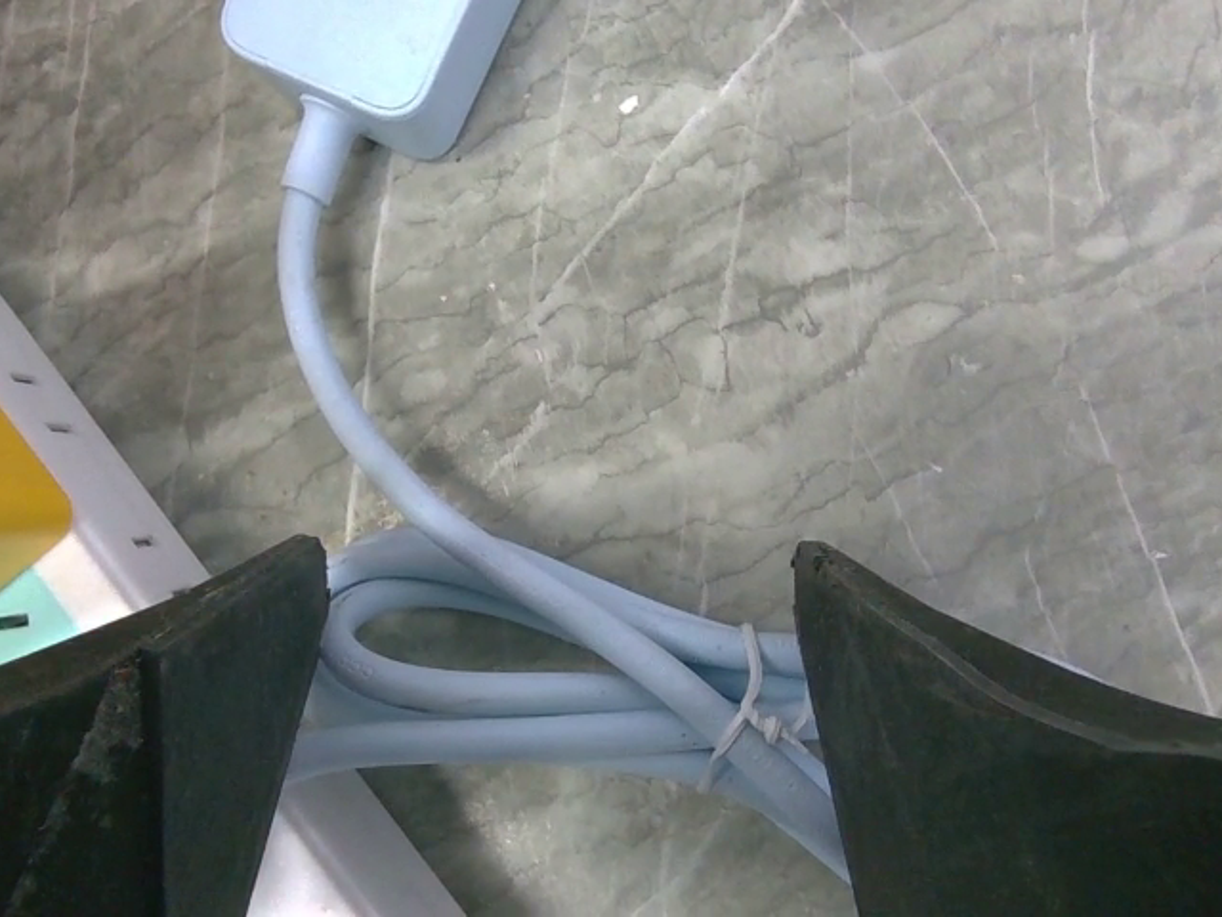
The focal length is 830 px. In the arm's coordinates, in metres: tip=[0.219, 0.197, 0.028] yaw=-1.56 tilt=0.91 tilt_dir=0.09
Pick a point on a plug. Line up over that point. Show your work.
Plug: at (388, 58)
Spot straight below the gripper: (568, 553)
Error right in the image ~ -0.033 m
Error up in the image ~ 0.094 m
Image right, in the arm's axes = (cos(yaw), sin(yaw)) = (cos(-1.56), sin(-1.56)) = (0.011, -1.000)
Image up, in the arm's axes = (-sin(yaw), cos(yaw)) = (1.000, 0.011)
Move = error right * image right + error up * image up = -0.033 * (0.011, -1.000) + 0.094 * (1.000, 0.011) = (0.094, 0.034) m
Target = tip + move = (0.219, 0.197) + (0.094, 0.034) = (0.313, 0.231) m
Length of the move = sqrt(0.094**2 + 0.034**2) = 0.100 m
Lined up before moving (within 0.02 m)? 0.100 >= 0.02, so no
